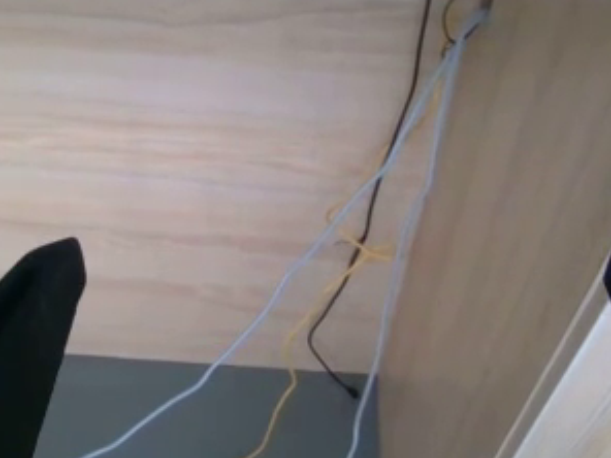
Q: For the spot at x=287, y=442 and the spot at x=438, y=263, which is farther from the camera?
[A] the spot at x=287, y=442
[B] the spot at x=438, y=263
A: A
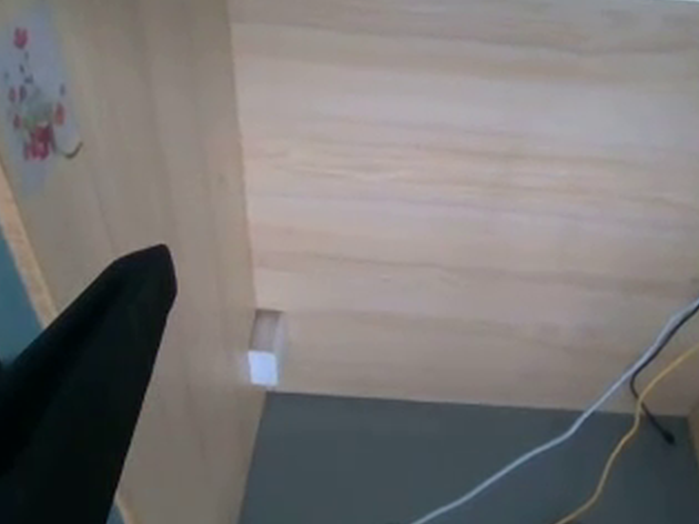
Q: For the spot at x=584, y=289 and the spot at x=535, y=409, which is farther from the camera?
[A] the spot at x=535, y=409
[B] the spot at x=584, y=289
A: A
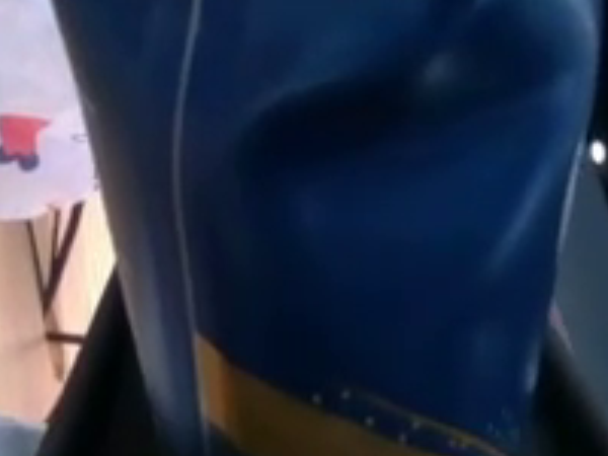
Q: For the spot at x=117, y=427 and the spot at x=156, y=107, which is farther from the camera?
[A] the spot at x=117, y=427
[B] the spot at x=156, y=107
A: A
